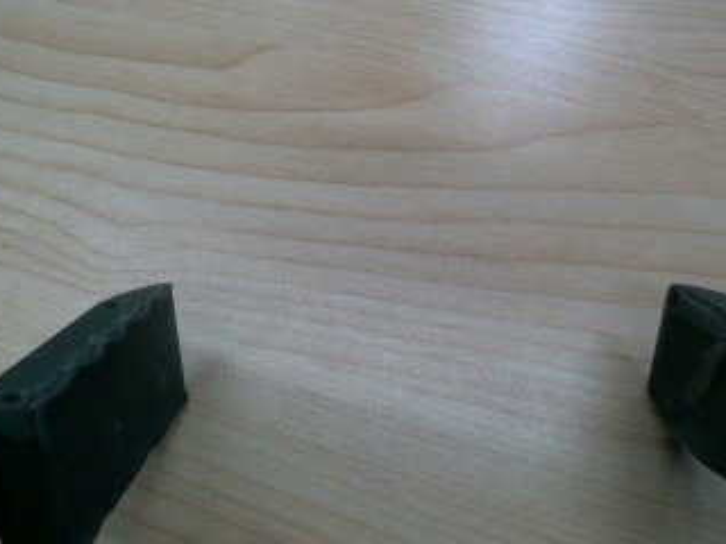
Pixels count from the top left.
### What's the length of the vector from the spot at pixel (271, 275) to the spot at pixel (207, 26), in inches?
3.4 inches

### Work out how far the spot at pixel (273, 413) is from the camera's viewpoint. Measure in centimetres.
9.5 centimetres

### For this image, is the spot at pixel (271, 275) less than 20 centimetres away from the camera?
Yep

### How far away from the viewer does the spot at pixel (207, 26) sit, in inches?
5.8 inches

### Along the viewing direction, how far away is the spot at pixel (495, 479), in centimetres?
8.9 centimetres

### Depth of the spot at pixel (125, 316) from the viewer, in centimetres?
7.1 centimetres

